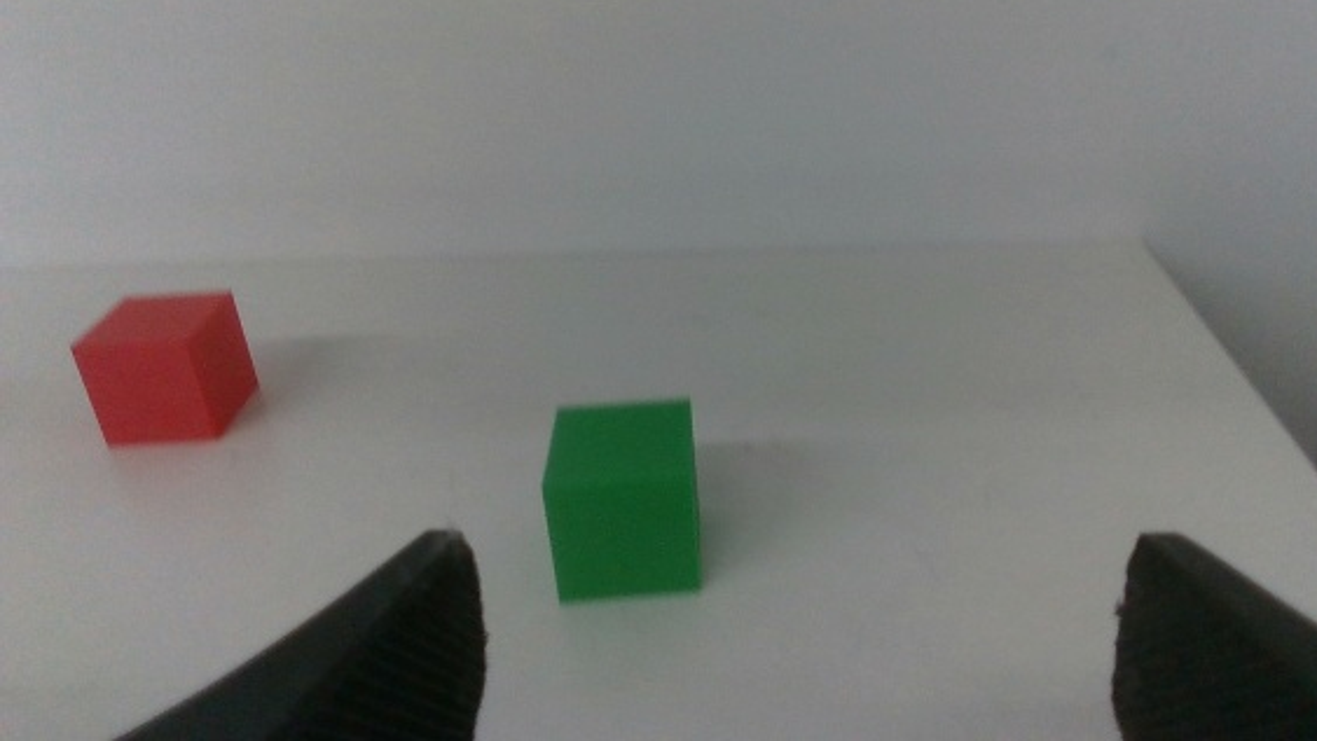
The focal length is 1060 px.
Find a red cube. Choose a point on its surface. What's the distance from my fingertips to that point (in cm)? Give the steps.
Where the fingertips would meet: at (808, 599), depth: about 11.9 cm
Red cube: at (164, 354), depth: about 46.0 cm
Forward = object depth - fingertip depth = 46.0 - 11.9 = 34.1 cm
Right of the fingertips: about -25.9 cm
Down from the fingertips: about -1.6 cm
Distance = sqrt(forward^2 + right^2 + down^2) = sqrt(34.1^2 + (-25.9)^2 + (-1.6)^2) = 42.9 cm
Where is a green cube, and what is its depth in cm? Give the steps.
Location: (621, 464)
Edges: (614, 404), (627, 595)
Apparent span = sqrt((627 - 614)^2 + (595 - 404)^2) = 191 px
Real span: about 6.9 cm
Distance from the camera = focal length * real span / apparent span = 1060 * 6.9 / 191 = 38.3 cm
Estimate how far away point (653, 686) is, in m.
0.338
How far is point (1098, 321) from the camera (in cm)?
56.0
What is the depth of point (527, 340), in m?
0.538
